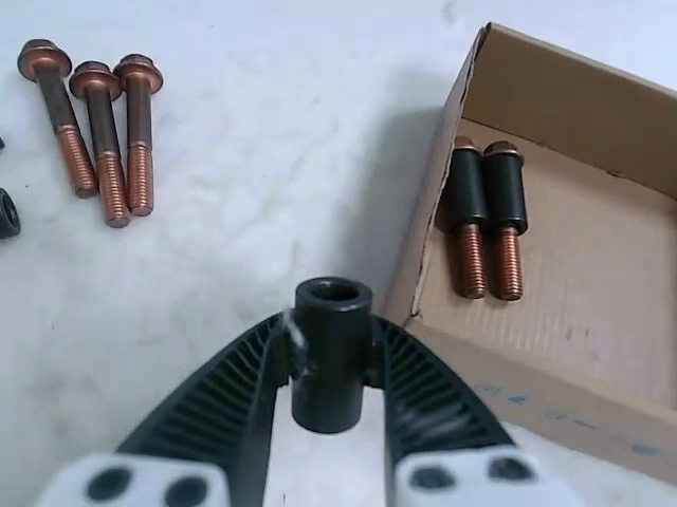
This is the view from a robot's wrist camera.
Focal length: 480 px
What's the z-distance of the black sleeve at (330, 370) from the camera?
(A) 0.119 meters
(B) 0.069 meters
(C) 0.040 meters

A

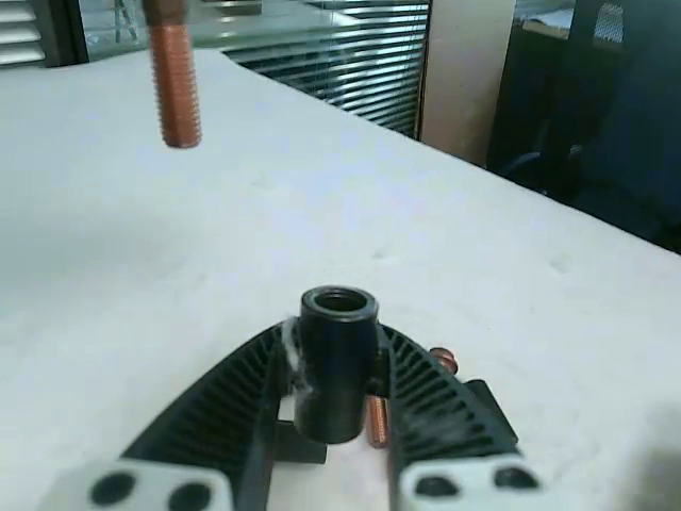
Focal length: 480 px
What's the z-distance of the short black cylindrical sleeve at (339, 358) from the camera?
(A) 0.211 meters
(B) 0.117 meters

B

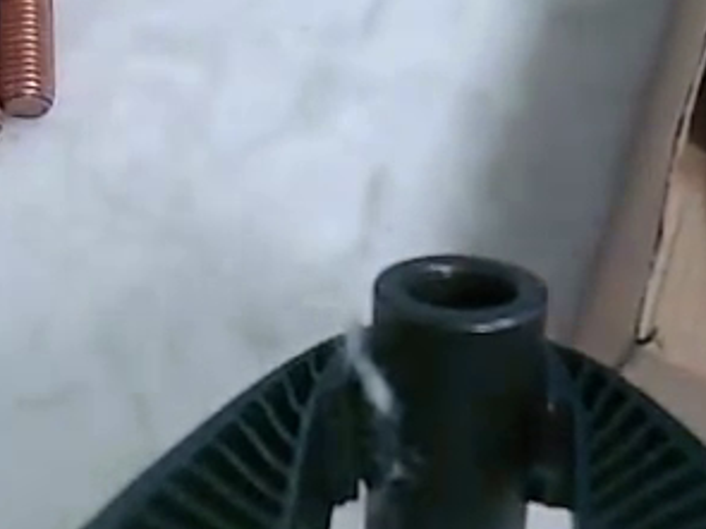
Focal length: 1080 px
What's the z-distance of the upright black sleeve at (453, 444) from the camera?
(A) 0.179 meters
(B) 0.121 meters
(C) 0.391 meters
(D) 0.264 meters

B

